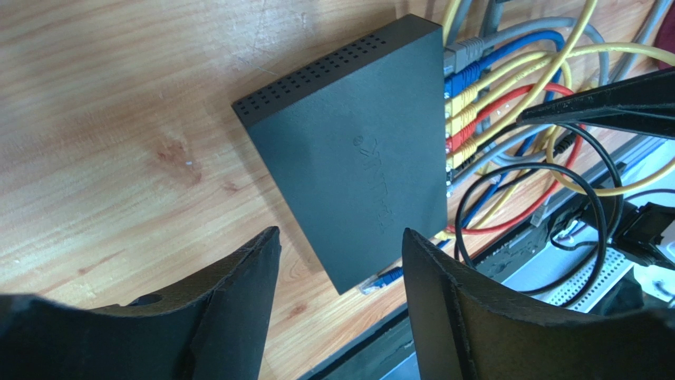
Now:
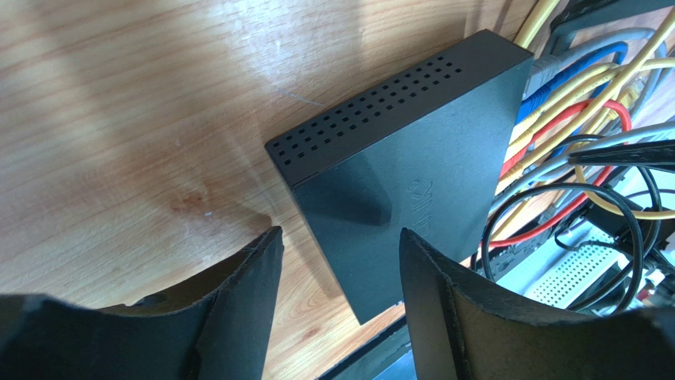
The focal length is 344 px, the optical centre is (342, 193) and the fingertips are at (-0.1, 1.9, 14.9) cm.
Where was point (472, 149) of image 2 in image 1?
[407, 111]
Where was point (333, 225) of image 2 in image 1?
[298, 186]
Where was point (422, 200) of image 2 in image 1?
[371, 158]
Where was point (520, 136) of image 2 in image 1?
[463, 110]
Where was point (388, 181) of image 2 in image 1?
[332, 134]
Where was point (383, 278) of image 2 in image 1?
[357, 249]
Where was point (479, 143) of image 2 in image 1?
[412, 106]
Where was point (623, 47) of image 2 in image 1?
[555, 35]
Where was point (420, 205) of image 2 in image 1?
[370, 163]
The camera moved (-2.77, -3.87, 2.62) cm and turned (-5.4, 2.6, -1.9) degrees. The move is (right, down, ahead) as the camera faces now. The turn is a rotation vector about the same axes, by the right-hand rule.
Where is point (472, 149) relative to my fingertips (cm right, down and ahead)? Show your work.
In image 1: (407, 111)
Lens distortion: small
With the camera's turn undone = (407, 111) rotated by (5.4, -2.6, 1.9) degrees = (396, 79)
Parallax in x = 396 - 472 = -76 px
Pixels from centre = 396 - 342 = 54 px
Depth = (focal length × move right - pixels from centre × move ahead) / parallax = (344 × (-2.77) - 54 × 2.62) / (-76) = (-952.88 - 141.48) / (-76) = -1094.36 / (-76) = 14.4 cm
Right of the camera = (x - centre x) × depth / focal length = (472 - 342) × 14.4 / 344 = 5.4 cm
Down from the camera = (y - centre y) × depth / focal length = (149 - 193) × 14.4 / 344 = -1.8 cm
From the fingertips = (right, down, depth) - fingertips = (5.4, -1.8, 14.4) - (-0.1, 1.9, 14.9) = (5.5, -3.7, -0.5) cm
Between the fingers? no
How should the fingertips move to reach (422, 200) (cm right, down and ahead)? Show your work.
In image 1: (371, 158)
Lens distortion: small
With the camera's turn undone = (371, 158) rotated by (5.4, -2.6, 1.9) degrees = (357, 126)
Parallax in y = 126 - 200 = -74 px
Pixels from centre = 126 - 193 = -67 px
Depth = (focal length × move down - pixels from centre × move ahead) / parallax = (344 × (-3.87) - (-67) × 2.62) / (-74) = (-1331.28 - (-175.54)) / (-74) = -1155.74 / (-74) = 15.6 cm
Right of the camera = (x - centre x) × depth / focal length = (422 - 342) × 15.6 / 344 = 3.6 cm
Down from the camera = (y - centre y) × depth / focal length = (200 - 193) × 15.6 / 344 = 0.3 cm
From the fingertips = (right, down, depth) - fingertips = (3.6, 0.3, 15.6) - (-0.1, 1.9, 14.9) = (3.7, -1.6, 0.7) cm
Between the fingers? no
